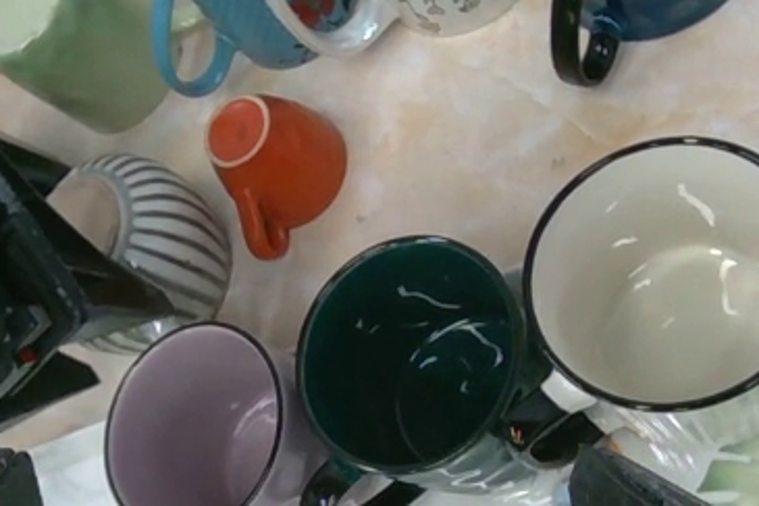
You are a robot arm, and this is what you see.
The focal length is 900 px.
> If you removed whichever of the orange cup located at x=273, y=142 or the green mug located at x=59, y=17 is further right in the image, which would remain?
the green mug
> To get the orange cup located at x=273, y=142 sliding toward the green mug located at x=59, y=17, which side of it do I hit, right or left, camera view?
right
